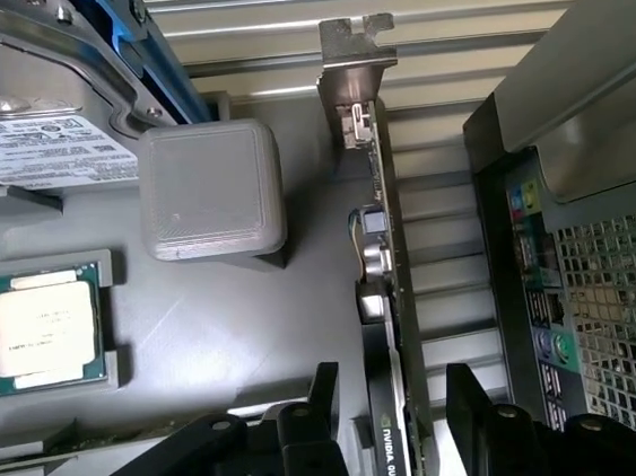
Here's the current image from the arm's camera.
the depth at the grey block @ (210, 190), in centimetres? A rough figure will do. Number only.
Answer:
9
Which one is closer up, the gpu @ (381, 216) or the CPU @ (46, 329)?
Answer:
gpu
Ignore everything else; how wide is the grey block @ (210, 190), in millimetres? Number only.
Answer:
28
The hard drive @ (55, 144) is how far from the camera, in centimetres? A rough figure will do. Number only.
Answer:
15
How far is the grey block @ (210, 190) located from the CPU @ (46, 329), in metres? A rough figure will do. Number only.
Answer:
0.17
